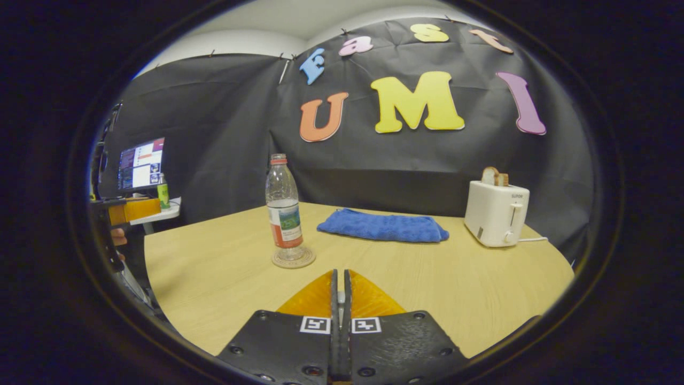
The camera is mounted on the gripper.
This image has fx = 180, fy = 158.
the surface at (367, 215) observed depth ... 22.0 inches
distance from camera to the surface at (418, 232) ... 15.6 inches
sensor-to-surface at (362, 77) distance ... 25.6 inches
depth reading for the surface at (263, 202) ... 41.3 inches
measured distance the surface at (418, 232) to the surface at (473, 197) ... 8.8 inches
